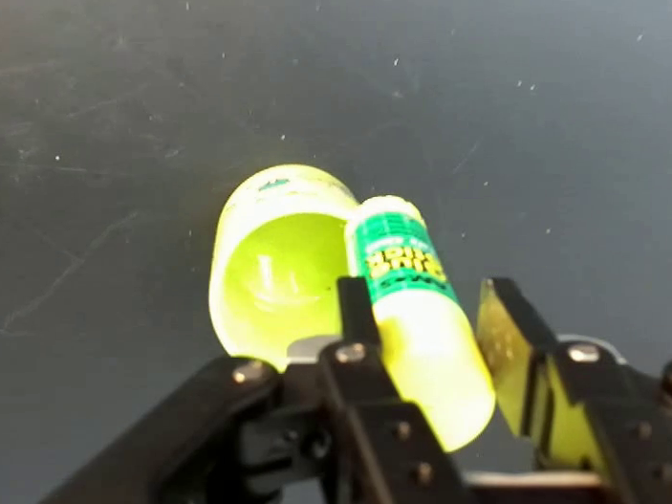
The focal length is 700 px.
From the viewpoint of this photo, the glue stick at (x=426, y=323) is 6.4 in away.
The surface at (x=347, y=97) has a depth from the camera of 14.7 in.
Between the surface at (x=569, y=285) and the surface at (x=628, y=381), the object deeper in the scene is the surface at (x=569, y=285).
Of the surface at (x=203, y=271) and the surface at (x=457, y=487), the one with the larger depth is the surface at (x=203, y=271).
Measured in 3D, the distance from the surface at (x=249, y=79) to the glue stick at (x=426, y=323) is 9.3 in.
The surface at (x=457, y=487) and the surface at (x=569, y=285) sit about 14.4 in from each other.
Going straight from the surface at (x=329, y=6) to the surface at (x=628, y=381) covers 11.2 in.
